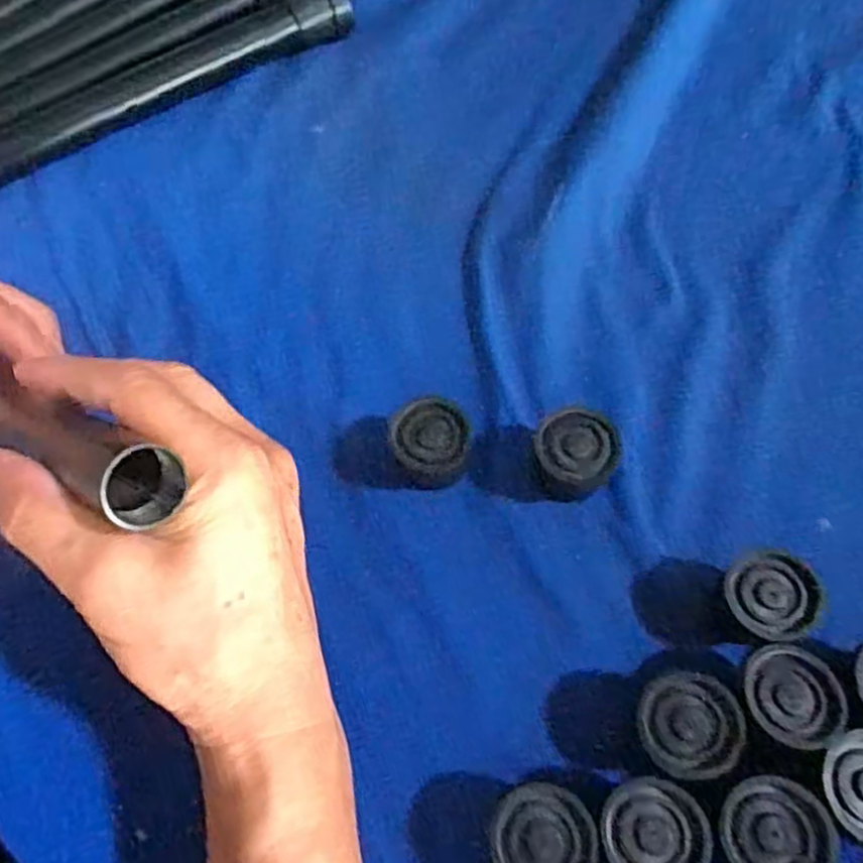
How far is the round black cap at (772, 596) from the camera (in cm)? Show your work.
Opposite edges: (723, 595), (822, 595)
Real span ~ 3.9 cm
Apparent span = 822 - 723 = 99 px
Focal length ~ 740 px
Depth = focal length * real span / apparent span = 740 * 3.9 / 99 = 29.2 cm
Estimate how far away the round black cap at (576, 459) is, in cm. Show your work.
Opposite edges: (576, 407), (576, 499)
Real span ~ 4.0 cm
Apparent span = 499 - 407 = 92 px
Depth = focal length * real span / apparent span = 740 * 4.0 / 92 = 32.2 cm
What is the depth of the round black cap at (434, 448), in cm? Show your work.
Opposite edges: (429, 397), (429, 488)
Real span ~ 4.1 cm
Apparent span = 488 - 397 = 91 px
Depth = focal length * real span / apparent span = 740 * 4.1 / 91 = 33.3 cm
